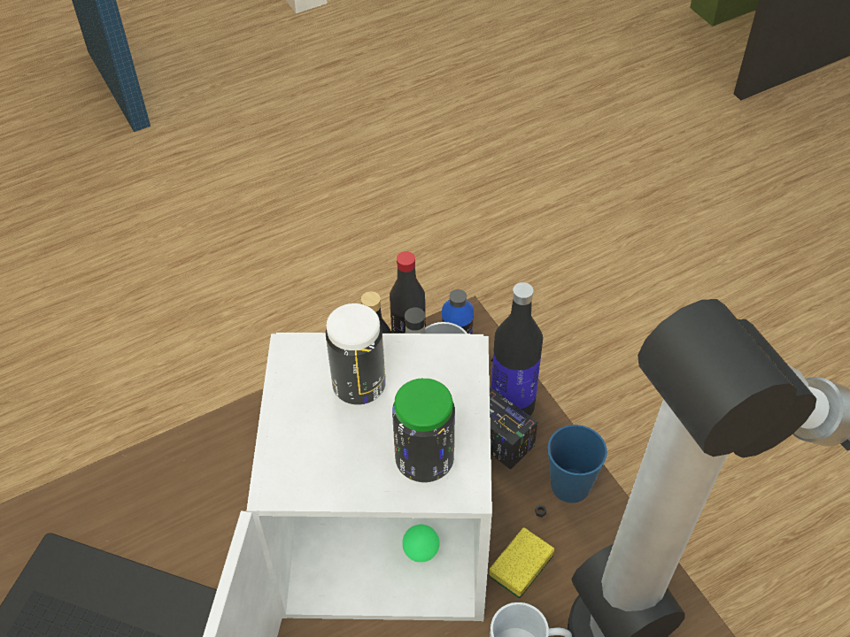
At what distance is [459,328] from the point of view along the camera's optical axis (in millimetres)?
1817

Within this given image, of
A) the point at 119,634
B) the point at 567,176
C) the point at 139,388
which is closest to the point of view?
the point at 119,634

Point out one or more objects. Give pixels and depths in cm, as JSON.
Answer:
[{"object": "cup", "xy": [575, 457], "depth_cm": 172.3}, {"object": "sponge", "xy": [521, 563], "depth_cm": 161.8}]

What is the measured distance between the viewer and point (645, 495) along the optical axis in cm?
122.5

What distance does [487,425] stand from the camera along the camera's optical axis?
4.632ft

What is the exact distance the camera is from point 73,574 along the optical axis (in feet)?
5.35

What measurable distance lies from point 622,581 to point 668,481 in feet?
0.83

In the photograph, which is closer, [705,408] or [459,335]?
[705,408]

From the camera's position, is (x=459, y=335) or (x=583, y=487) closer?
(x=459, y=335)

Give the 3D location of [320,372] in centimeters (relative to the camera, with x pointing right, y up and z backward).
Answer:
(-14.4, -7.5, -146.9)

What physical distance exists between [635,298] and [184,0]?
1.96 metres

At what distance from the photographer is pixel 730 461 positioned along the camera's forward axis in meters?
2.57

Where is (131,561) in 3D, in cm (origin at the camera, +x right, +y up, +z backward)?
(-44.9, -37.2, -164.2)

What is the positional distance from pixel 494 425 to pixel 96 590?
657 mm

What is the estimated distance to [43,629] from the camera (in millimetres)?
1574

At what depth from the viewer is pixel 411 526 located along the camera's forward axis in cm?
167.2

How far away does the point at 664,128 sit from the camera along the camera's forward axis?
3.31m

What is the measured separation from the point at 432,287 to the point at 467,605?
142.4 centimetres
